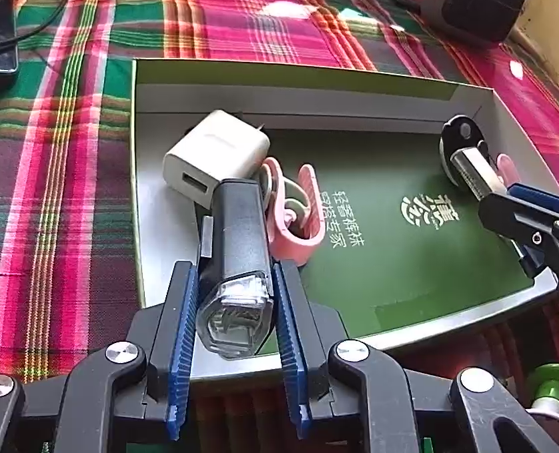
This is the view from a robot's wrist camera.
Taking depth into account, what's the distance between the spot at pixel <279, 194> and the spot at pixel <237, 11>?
Roughly 194 millimeters
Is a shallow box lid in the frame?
Yes
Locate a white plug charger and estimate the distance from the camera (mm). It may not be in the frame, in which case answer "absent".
<206, 158>, 166 millimeters
